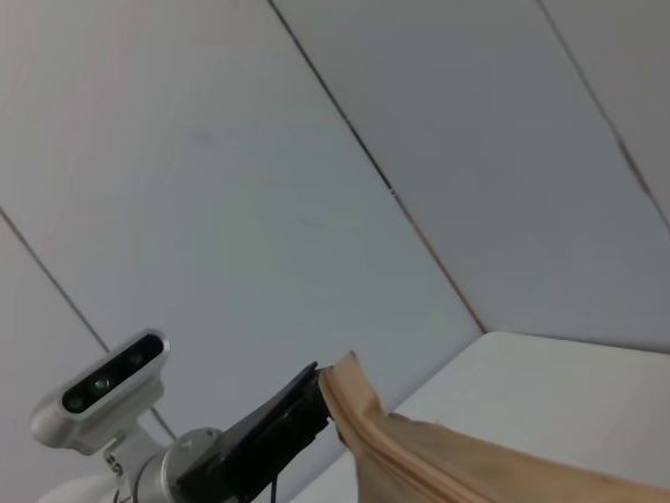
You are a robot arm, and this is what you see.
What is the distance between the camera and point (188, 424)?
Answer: It's about 0.845 meters away.
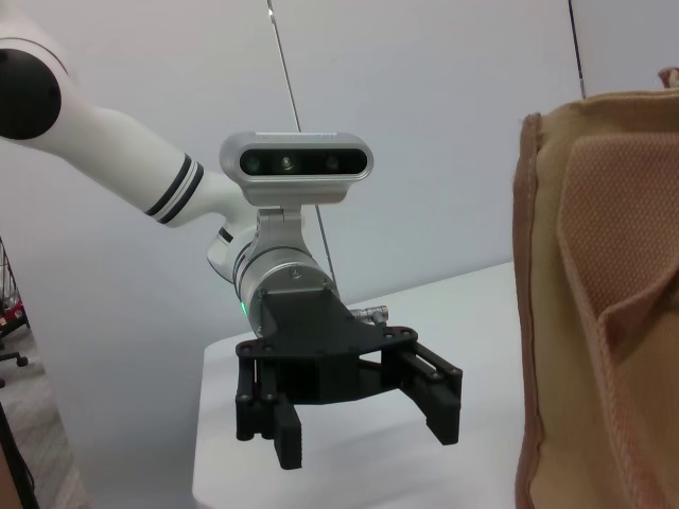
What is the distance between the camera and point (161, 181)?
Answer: It's about 0.537 meters away.
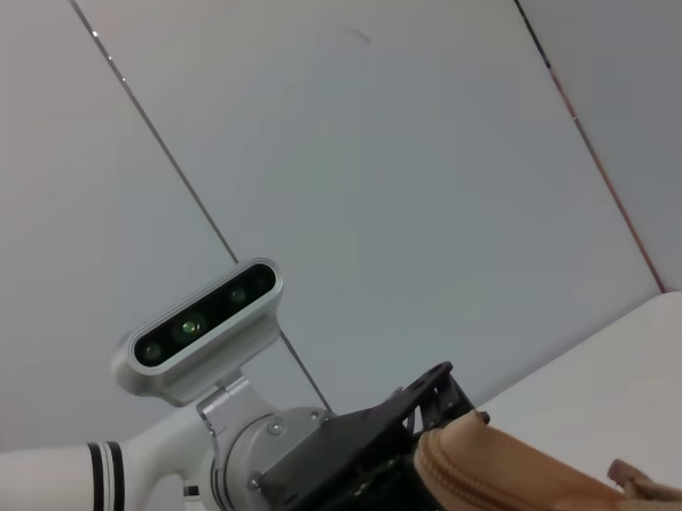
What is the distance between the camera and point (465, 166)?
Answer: It's about 0.782 meters away.
